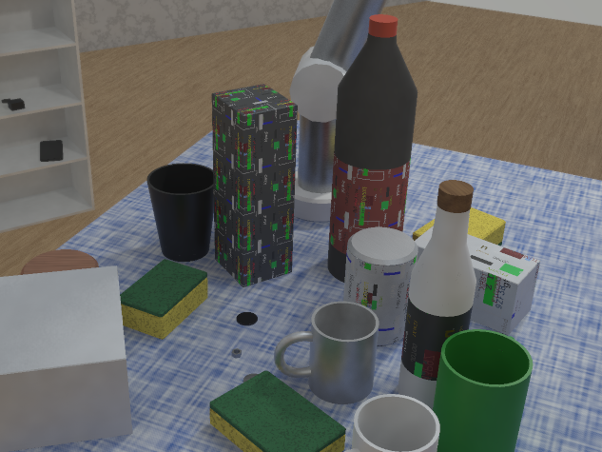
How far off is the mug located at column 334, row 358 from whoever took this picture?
It's roughly 80.2 centimetres from the lens.
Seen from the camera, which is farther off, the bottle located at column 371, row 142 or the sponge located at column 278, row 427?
Farther: the bottle
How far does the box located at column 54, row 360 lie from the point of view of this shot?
73.6 centimetres from the camera.
